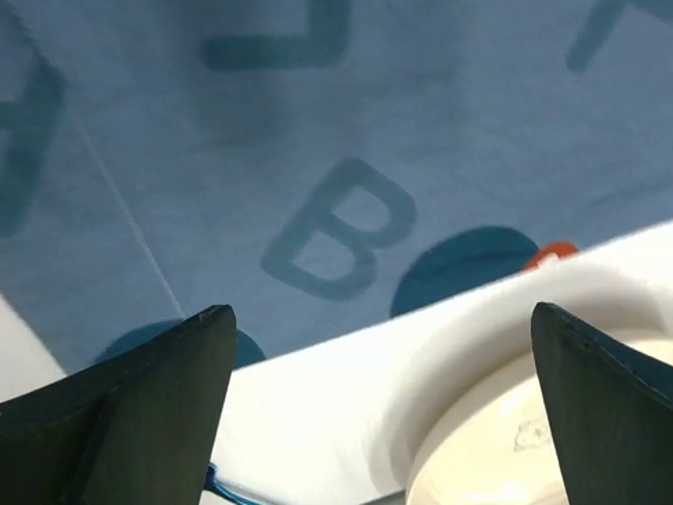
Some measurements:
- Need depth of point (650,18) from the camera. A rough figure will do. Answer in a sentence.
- The depth of point (650,18) is 172mm.
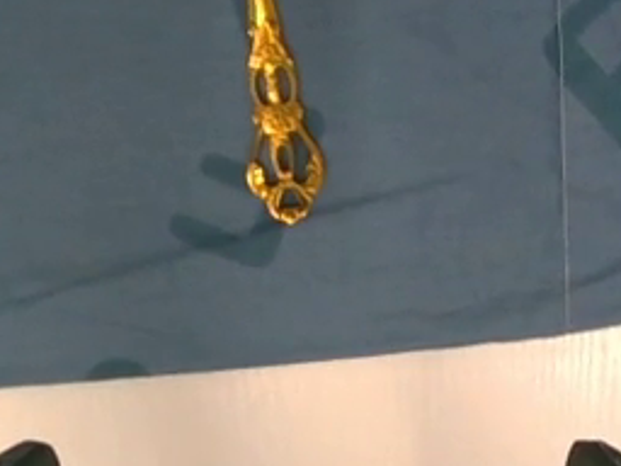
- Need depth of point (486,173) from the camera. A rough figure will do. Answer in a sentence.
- The depth of point (486,173) is 314mm.
